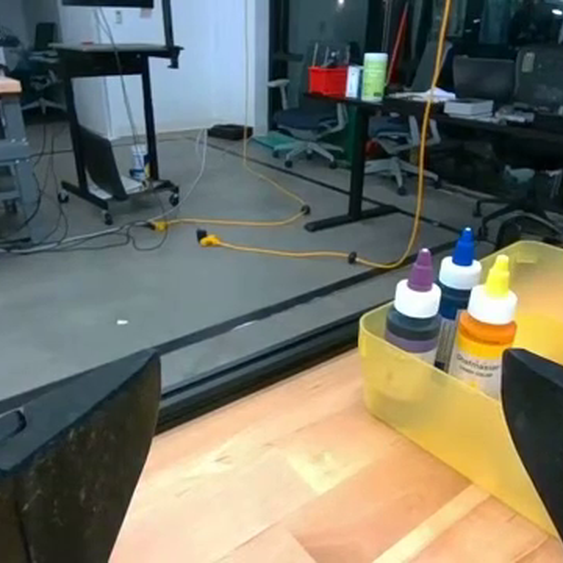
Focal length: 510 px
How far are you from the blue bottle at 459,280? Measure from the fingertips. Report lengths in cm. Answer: 25.8
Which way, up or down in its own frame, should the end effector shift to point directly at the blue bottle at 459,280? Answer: down
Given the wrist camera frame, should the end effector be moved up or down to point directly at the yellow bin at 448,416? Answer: down
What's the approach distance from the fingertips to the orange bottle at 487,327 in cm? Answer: 18.0
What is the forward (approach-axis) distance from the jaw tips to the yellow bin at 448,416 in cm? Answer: 15.7
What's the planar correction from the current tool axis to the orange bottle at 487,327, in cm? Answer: right 10.9 and down 7.1
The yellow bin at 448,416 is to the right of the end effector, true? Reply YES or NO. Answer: YES
